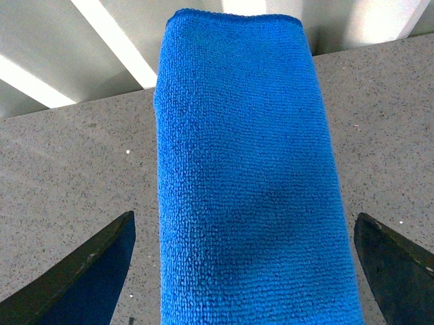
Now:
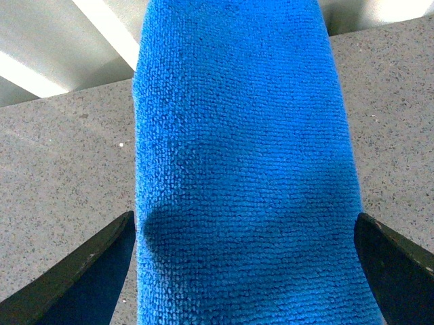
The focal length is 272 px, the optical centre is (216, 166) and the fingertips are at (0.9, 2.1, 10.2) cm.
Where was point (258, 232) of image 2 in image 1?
[258, 215]
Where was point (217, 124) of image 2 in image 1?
[224, 130]
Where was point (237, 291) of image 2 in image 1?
[242, 259]
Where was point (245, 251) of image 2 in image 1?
[248, 229]
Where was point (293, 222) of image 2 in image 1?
[285, 208]
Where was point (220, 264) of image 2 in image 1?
[228, 238]
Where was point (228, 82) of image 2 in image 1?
[232, 97]
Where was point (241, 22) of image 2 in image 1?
[241, 47]
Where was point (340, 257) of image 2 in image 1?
[323, 236]
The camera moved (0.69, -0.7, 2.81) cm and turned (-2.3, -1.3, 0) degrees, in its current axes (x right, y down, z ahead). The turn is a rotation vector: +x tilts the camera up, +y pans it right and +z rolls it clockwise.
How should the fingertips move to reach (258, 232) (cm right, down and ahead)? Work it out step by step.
Match in image 1: (258, 215)
Lens distortion: small
Without the rotation = (258, 215) rotated by (2.3, 1.3, 0) degrees = (264, 204)
Disparity in y = 204 − 232 = -28 px
Pixels from centre = 204 − 166 = 38 px
Depth = (focal length × move down − pixels from centre × move ahead) ÷ disparity = (272 × (-0.7) − 38 × 2.81) ÷ (-28) = (-190.4 − 106.78) ÷ (-28) = -297.18 ÷ (-28) = 10.6 cm
Right of the camera = (x − centre x) × depth ÷ focal length = (258 − 216) × 10.6 ÷ 272 = 1.6 cm
Down from the camera = (y − centre y) × depth ÷ focal length = (232 − 166) × 10.6 ÷ 272 = 2.6 cm
From the fingertips = (right, down, depth) − fingertips = (1.6, 2.6, 10.6) − (0.9, 2.1, 10.2) = (0.7, 0.5, 0.4) cm
Between the fingers? yes
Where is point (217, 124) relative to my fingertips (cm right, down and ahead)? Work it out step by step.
Match in image 1: (224, 130)
Lens distortion: small
Without the rotation = (224, 130) rotated by (2.3, 1.3, 0) degrees = (230, 119)
Disparity in x = 230 − 217 = 13 px
Pixels from centre = 230 − 216 = 14 px
Depth = (focal length × move right − pixels from centre × move ahead) ÷ disparity = (272 × 0.69 − 14 × 2.81) ÷ 13 = (187.68 − 39.34) ÷ 13 = 148.34 ÷ 13 = 11.4 cm
Right of the camera = (x − centre x) × depth ÷ focal length = (217 − 216) × 11.4 ÷ 272 = 0.0 cm
Down from the camera = (y − centre y) × depth ÷ focal length = (124 − 166) × 11.4 ÷ 272 = -1.8 cm
From the fingertips = (right, down, depth) − fingertips = (0.0, -1.8, 11.4) − (0.9, 2.1, 10.2) = (-0.9, -3.9, 1.2) cm
Between the fingers? no
